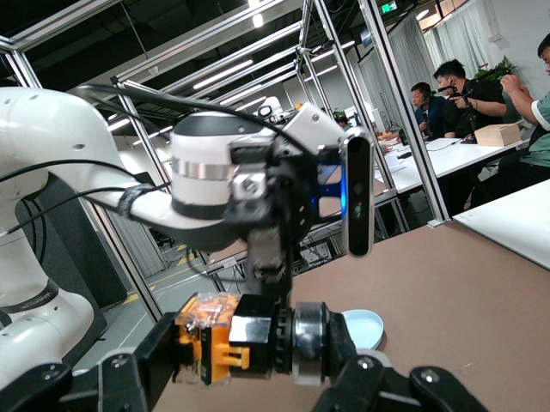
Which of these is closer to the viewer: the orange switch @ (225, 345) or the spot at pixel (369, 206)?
The orange switch @ (225, 345).
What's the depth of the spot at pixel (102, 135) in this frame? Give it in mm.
428mm.
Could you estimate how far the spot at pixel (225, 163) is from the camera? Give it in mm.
314mm.
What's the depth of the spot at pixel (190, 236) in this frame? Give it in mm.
354mm.
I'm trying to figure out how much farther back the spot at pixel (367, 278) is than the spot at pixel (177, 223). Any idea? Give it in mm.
704mm.
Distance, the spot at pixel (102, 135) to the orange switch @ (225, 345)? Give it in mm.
388mm.
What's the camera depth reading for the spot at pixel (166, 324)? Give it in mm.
140mm.
